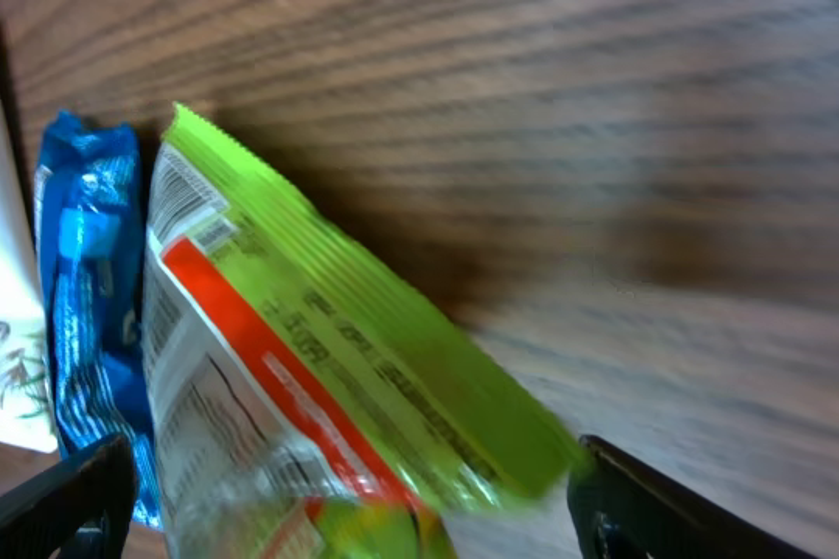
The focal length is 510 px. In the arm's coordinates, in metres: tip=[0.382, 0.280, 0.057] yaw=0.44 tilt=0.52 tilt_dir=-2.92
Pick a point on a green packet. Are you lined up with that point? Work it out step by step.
Green packet: pixel (331, 401)
Where the gripper would land: (348, 462)
Gap right in the image ≈ -0.006 m
Gap up in the image ≈ 0.009 m
Image right, in the arm's axes = (cos(yaw), sin(yaw)) = (cos(0.44), sin(0.44)) = (0.905, 0.426)
Image up, in the arm's axes = (-sin(yaw), cos(yaw)) = (-0.426, 0.905)
Move = gap right × image right + gap up × image up = -0.006 × (0.905, 0.426) + 0.009 × (-0.426, 0.905) = (-0.009, 0.006) m
Target = tip + move = (0.382, 0.280) + (-0.009, 0.006) = (0.373, 0.286) m
Length of the move = √((-0.009)² + 0.006²) = 0.011 m
Lined up (within 0.02 m)? 0.011 < 0.02, so yes
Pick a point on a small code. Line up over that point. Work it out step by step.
Small code: pixel (184, 193)
Where the gripper would land: (348, 462)
Gap right in the image ≈ -0.069 m
Gap up in the image ≈ 0.040 m
Image right, in the arm's axes = (cos(yaw), sin(yaw)) = (cos(0.44), sin(0.44)) = (0.905, 0.426)
Image up, in the arm's axes = (-sin(yaw), cos(yaw)) = (-0.426, 0.905)
Move = gap right × image right + gap up × image up = -0.069 × (0.905, 0.426) + 0.040 × (-0.426, 0.905) = (-0.079, 0.007) m
Target = tip + move = (0.382, 0.280) + (-0.079, 0.007) = (0.303, 0.287) m
Length of the move = √((-0.079)² + 0.007²) = 0.079 m
Lined up before moving (within 0.02 m)? 0.079 ≥ 0.02, so no
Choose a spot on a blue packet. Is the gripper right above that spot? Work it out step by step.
Blue packet: pixel (86, 184)
Where the gripper would land: (348, 462)
Gap right in the image ≈ -0.131 m
Gap up in the image ≈ 0.037 m
Image right, in the arm's axes = (cos(yaw), sin(yaw)) = (cos(0.44), sin(0.44)) = (0.905, 0.426)
Image up, in the arm's axes = (-sin(yaw), cos(yaw)) = (-0.426, 0.905)
Move = gap right × image right + gap up × image up = -0.131 × (0.905, 0.426) + 0.037 × (-0.426, 0.905) = (-0.134, -0.022) m
Target = tip + move = (0.382, 0.280) + (-0.134, -0.022) = (0.248, 0.258) m
Length of the move = √((-0.134)² + (-0.022)²) = 0.136 m
Lined up (within 0.02 m)? 0.136 ≥ 0.02, so no
